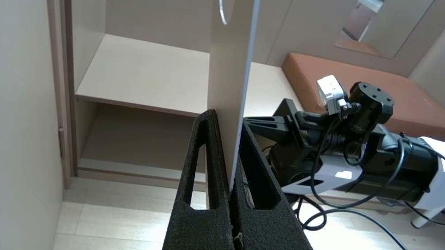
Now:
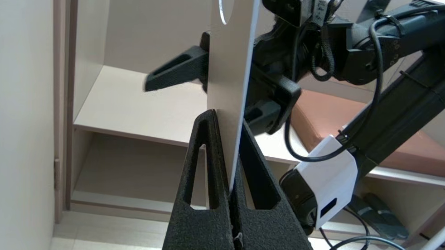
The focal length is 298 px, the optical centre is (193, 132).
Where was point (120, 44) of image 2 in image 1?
[120, 11]
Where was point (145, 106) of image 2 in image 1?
[150, 74]
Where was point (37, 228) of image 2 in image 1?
[45, 194]
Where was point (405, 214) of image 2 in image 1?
hidden
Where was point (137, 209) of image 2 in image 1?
[142, 176]
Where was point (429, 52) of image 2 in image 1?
moved
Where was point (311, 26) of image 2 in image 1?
moved
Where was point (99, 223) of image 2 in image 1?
[105, 188]
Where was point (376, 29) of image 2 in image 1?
moved
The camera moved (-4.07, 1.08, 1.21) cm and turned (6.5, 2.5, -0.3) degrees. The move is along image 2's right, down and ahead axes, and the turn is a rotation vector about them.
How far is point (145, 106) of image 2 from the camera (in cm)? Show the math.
In image 1: (150, 74)
Lens distortion: small
Corrected for the turn = (150, 74) rotated by (-6.5, -2.5, 0.3) degrees = (138, 108)
Disparity in x = 138 - 145 = -7 px, too small to triangulate
Estimated depth ≈ 105.6 cm
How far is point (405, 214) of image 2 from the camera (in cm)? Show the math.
In image 1: hidden, so can't triangulate
Estimated depth ≈ 128.7 cm
